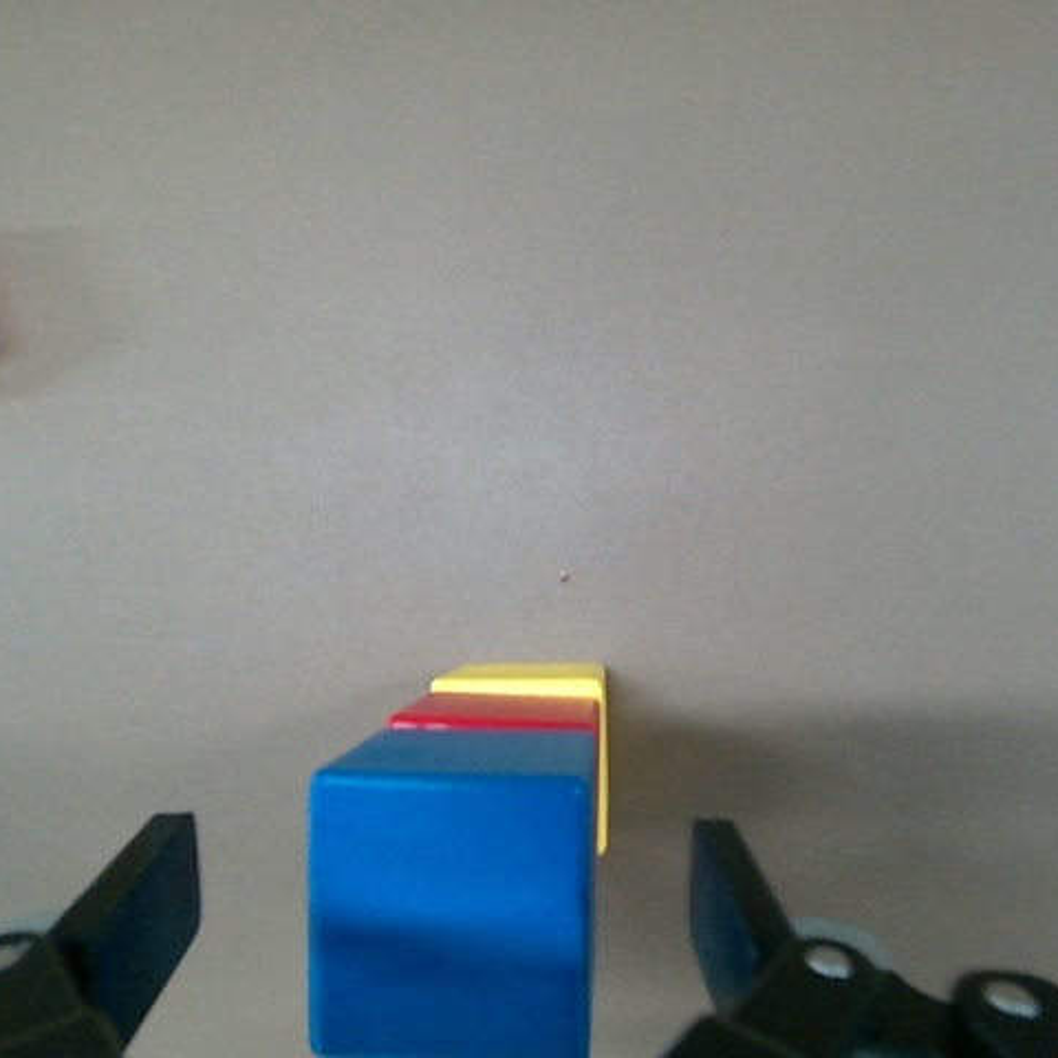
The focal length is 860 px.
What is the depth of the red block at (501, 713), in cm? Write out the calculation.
Real span: about 4.6 cm
Edge pixels: (400, 710), (598, 716)
Span in the image = sqrt((598 - 400)^2 + (716 - 710)^2) = 198 px
Distance from the camera = focal length * real span / span in the image = 860 * 4.6 / 198 = 20.0 cm
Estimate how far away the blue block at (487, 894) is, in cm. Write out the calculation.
Real span: about 4.5 cm
Edge pixels: (308, 892), (591, 896)
Span in the image = sqrt((591 - 308)^2 + (896 - 892)^2) = 283 px
Distance from the camera = focal length * real span / span in the image = 860 * 4.5 / 283 = 13.7 cm
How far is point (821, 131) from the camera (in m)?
0.288
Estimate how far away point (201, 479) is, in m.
0.307
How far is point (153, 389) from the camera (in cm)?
31.1
